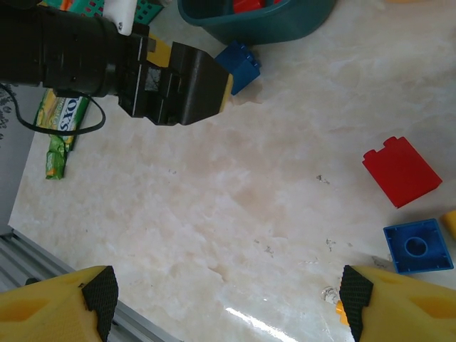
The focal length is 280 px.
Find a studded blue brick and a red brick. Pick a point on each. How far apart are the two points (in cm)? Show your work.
Studded blue brick: pixel (417, 246), depth ≈ 18.5 cm
Red brick: pixel (401, 171), depth ≈ 18.8 cm
Offset in the image plane ≈ 5.1 cm
Depth offset = 18.8 - 18.5 = 0.3 cm
Straight-line distance = √(offset in the image plane² + depth offset²) = √(5.1² + 0.3²) = 5.1 cm
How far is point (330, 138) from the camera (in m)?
0.250
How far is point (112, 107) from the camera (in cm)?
44.8
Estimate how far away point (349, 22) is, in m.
0.261
